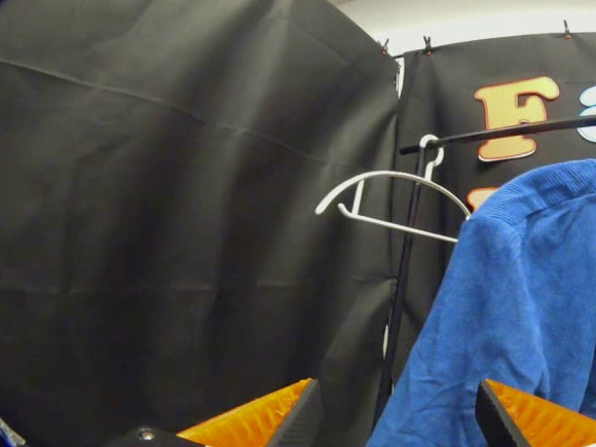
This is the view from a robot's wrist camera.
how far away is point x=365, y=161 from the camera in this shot About 41.4 in.
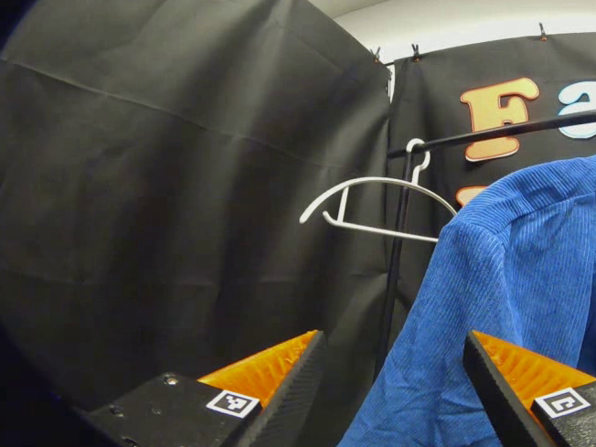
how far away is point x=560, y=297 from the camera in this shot About 6.7 in.
